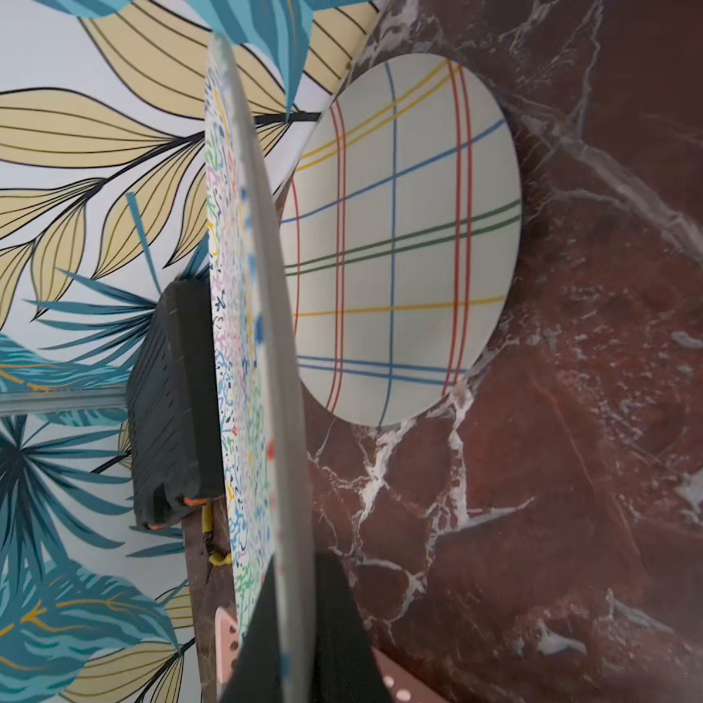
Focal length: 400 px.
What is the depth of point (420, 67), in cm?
26.3
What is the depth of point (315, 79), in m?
0.38
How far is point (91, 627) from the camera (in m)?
0.68
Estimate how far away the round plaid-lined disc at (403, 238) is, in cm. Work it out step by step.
Actual size ≈ 23.5 cm
Edge pixels: (380, 65), (427, 407)
Size in the image = √((427 - 380)² + (407 - 65)²) = 345 px
Distance = focal length × actual size / size in the image = 400 × 23.5 / 345 = 27.2 cm
